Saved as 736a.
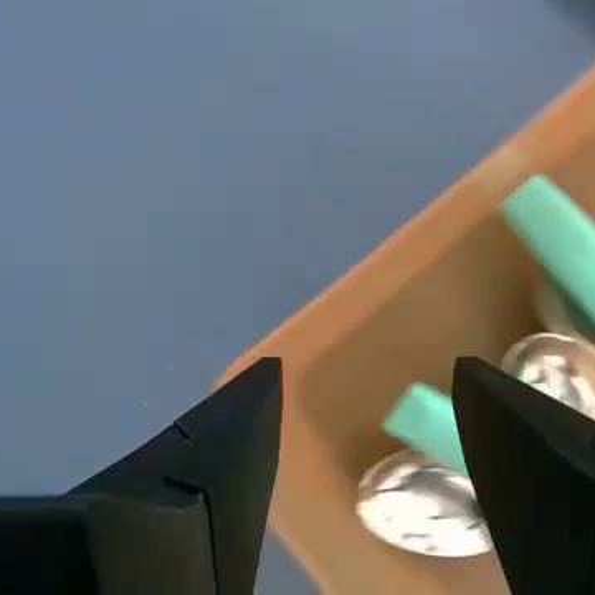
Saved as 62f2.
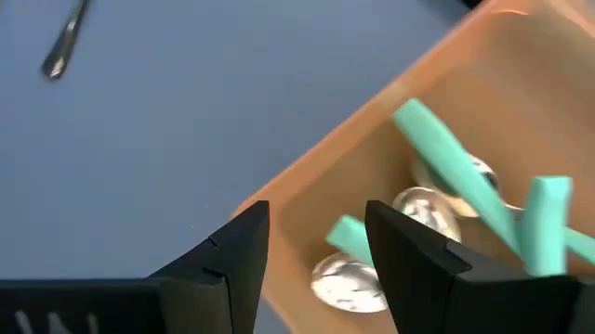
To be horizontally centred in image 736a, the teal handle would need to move left.
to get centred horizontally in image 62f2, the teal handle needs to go left.
